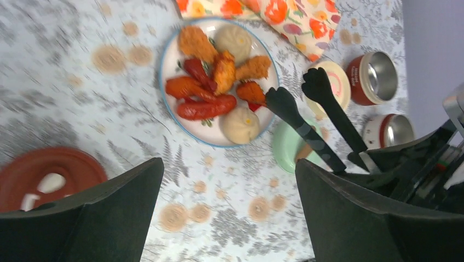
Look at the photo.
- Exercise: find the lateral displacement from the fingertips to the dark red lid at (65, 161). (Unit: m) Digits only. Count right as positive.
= -0.195
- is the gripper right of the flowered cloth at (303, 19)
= No
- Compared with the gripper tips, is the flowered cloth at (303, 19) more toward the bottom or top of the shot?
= Top
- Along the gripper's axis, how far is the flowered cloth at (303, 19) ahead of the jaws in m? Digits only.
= 0.349
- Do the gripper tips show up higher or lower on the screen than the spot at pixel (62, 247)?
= Higher
